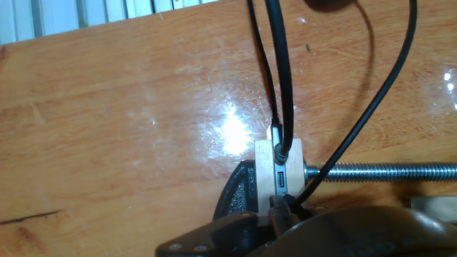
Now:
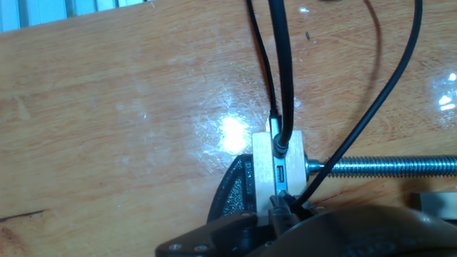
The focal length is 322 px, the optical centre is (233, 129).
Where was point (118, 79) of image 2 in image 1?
[129, 87]
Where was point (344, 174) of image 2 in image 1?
[340, 179]
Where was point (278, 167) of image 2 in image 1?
[279, 173]
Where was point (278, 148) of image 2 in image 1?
[278, 157]
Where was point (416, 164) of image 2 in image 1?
[408, 170]
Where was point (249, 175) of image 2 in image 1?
[252, 181]
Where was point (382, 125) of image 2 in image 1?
[377, 133]
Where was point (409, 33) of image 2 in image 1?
[404, 46]
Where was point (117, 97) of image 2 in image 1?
[127, 104]
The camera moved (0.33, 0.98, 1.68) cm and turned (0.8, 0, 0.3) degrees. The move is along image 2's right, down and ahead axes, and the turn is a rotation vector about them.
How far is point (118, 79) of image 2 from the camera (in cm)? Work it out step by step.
Same point in image 1: (129, 87)
Lens distortion: small
Without the rotation = (129, 87) rotated by (-0.8, 0, -0.3) degrees = (129, 92)
Shift in y = 92 - 79 = 13 px
Pixels from centre = 92 - 129 = -37 px
Depth = (focal length * move down - pixels from centre * move ahead) / shift = (322 * 0.98 - (-37) * 1.68) / 13 = (315.56 - (-62.16)) / 13 = 377.72 / 13 = 29.1 cm
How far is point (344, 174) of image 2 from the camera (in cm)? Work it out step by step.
Same point in image 1: (340, 179)
Lens distortion: small
Without the rotation = (340, 179) rotated by (-0.8, 0, -0.3) degrees = (341, 183)
Shift in y = 183 - 174 = 9 px, too small to triangulate
Depth by eye ≈ 25.0 cm
